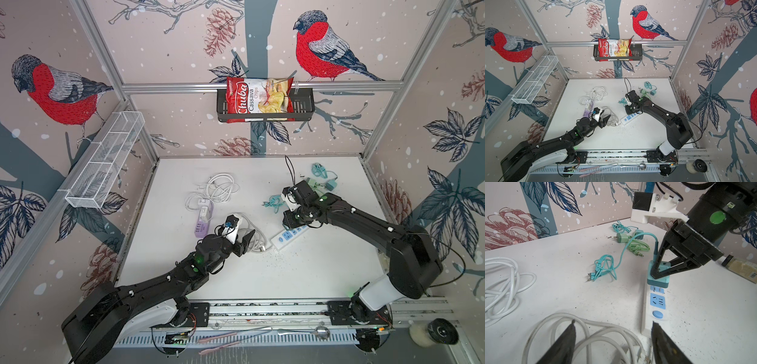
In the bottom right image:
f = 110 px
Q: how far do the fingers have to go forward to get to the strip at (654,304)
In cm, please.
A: 13.0
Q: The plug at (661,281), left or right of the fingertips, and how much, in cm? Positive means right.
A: 9.7
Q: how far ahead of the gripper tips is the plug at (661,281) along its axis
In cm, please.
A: 12.1
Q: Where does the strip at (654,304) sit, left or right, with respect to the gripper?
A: right
